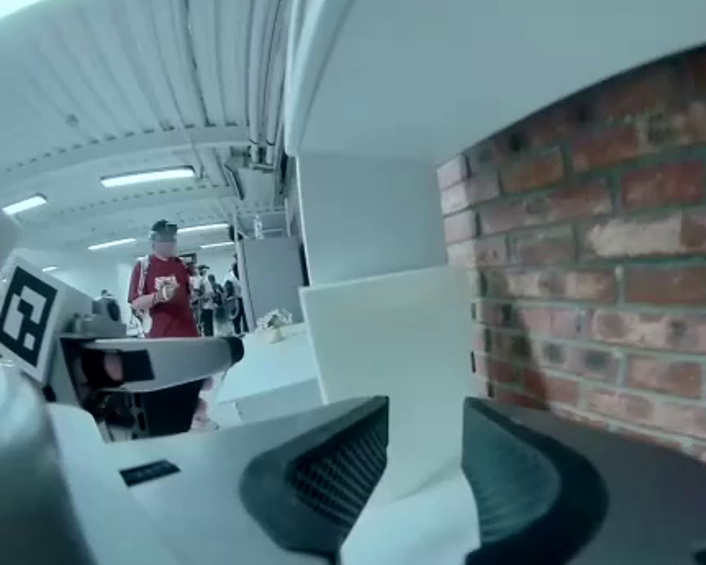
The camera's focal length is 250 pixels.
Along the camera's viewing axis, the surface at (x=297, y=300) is 2404mm out.
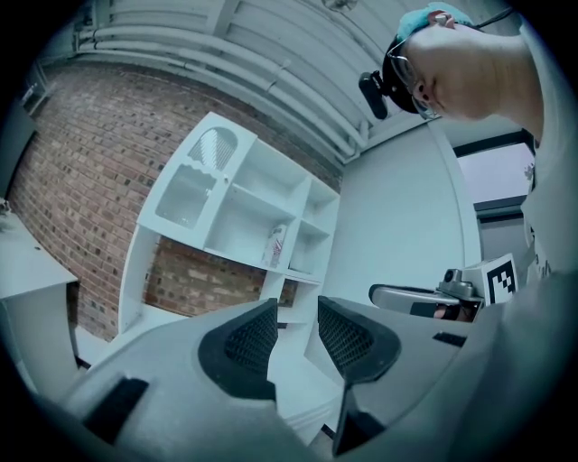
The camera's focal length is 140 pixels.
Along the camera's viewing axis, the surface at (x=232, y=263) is 826mm out.
